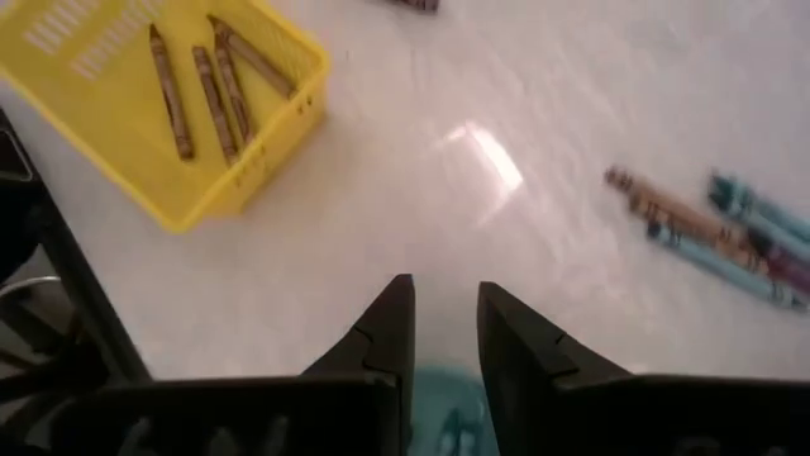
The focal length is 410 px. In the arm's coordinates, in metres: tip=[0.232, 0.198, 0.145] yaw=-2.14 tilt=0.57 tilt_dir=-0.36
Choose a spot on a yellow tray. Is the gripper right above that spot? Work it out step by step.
Yellow tray: pixel (151, 103)
Spot straight below the gripper: (458, 308)
Error right in the image ≈ -0.192 m
Error up in the image ≈ 0.127 m
Image right, in the arm's axes = (cos(yaw), sin(yaw)) = (cos(-2.14), sin(-2.14)) = (-0.539, -0.842)
Image up, in the arm's axes = (-sin(yaw), cos(yaw)) = (0.842, -0.539)
Move = error right * image right + error up * image up = -0.192 * (-0.539, -0.842) + 0.127 * (0.842, -0.539) = (0.210, 0.093) m
Target = tip + move = (0.232, 0.198) + (0.210, 0.093) = (0.442, 0.291) m
Distance to move = sqrt(0.210^2 + 0.093^2) = 0.230 m
Lined up (within 0.02 m)? 0.230 >= 0.02, so no
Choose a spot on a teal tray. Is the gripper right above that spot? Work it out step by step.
Teal tray: pixel (442, 405)
Spot straight below the gripper: (458, 308)
Error right in the image ≈ -0.010 m
Error up in the image ≈ -0.054 m
Image right, in the arm's axes = (cos(yaw), sin(yaw)) = (cos(-2.14), sin(-2.14)) = (-0.539, -0.842)
Image up, in the arm's axes = (-sin(yaw), cos(yaw)) = (0.842, -0.539)
Move = error right * image right + error up * image up = -0.010 * (-0.539, -0.842) + (-0.054) * (0.842, -0.539) = (-0.040, 0.038) m
Target = tip + move = (0.232, 0.198) + (-0.040, 0.038) = (0.192, 0.236) m
Distance to move = sqrt((-0.040)^2 + 0.038^2) = 0.055 m
Lined up (within 0.02 m)? 0.055 >= 0.02, so no
